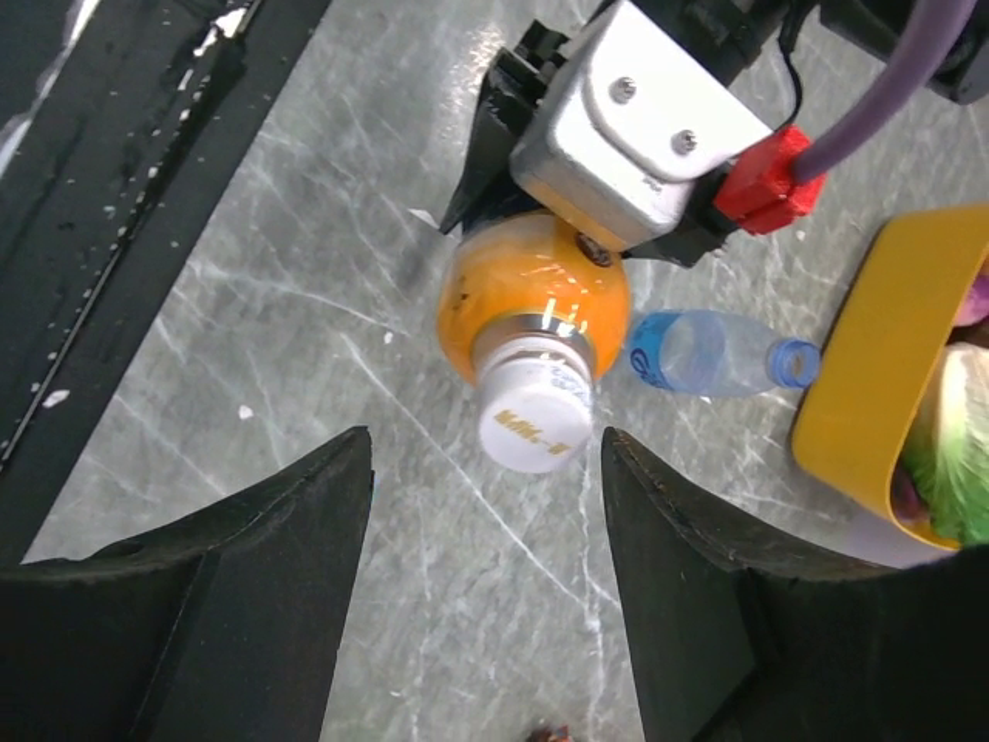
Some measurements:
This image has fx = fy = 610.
<question>For the longest reach from an image edge to the small round blue plastic cap at (795,364), should the arm enter from the right or left edge?</question>
<answer>left</answer>
<question>If the small round blue plastic cap at (795,364) were exchanged with the white cap at (533,424), would the small round blue plastic cap at (795,364) have to travel leftward in the camera's view?</question>
<answer>yes</answer>
